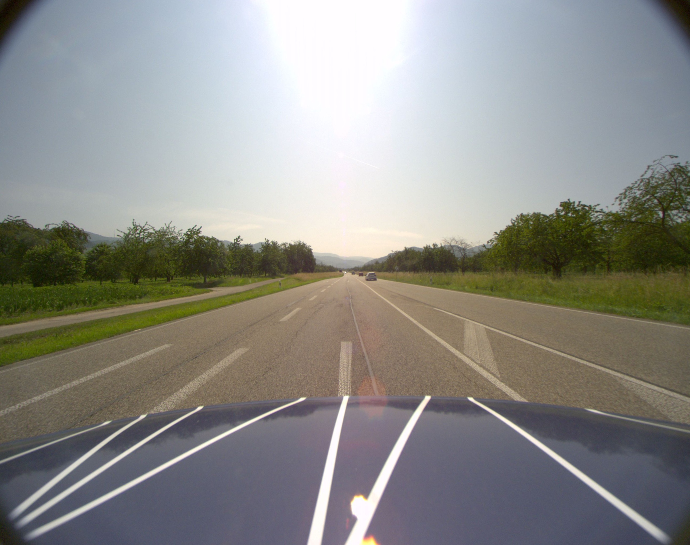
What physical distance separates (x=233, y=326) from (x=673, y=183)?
2829cm

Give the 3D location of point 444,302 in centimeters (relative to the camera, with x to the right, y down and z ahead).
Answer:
(499, 137, 1235)

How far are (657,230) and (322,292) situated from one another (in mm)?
27085

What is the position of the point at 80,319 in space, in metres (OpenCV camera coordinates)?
(-13.15, 2.17, 11.98)

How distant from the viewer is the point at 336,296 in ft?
55.2

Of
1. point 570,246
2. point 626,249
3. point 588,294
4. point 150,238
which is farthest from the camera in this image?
point 150,238

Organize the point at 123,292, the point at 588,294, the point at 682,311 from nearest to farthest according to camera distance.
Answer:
the point at 682,311 → the point at 588,294 → the point at 123,292

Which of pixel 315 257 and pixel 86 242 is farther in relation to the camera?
pixel 315 257

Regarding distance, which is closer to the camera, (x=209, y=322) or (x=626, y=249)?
(x=209, y=322)

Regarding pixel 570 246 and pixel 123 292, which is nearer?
pixel 123 292

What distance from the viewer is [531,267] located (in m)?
29.3

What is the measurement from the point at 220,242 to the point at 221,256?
3.77m

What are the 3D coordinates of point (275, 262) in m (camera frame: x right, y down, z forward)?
(-16.60, -3.09, 57.19)

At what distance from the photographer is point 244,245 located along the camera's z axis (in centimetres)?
6502

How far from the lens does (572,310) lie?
29.5ft

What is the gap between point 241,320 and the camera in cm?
882

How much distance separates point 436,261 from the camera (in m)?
64.5

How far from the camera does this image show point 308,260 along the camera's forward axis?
7386 cm

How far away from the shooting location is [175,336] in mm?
6795

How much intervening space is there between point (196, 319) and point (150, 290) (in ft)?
49.0

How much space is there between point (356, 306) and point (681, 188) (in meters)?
25.0

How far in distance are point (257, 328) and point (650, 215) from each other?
2860 cm

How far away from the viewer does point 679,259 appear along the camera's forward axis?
23.3 m
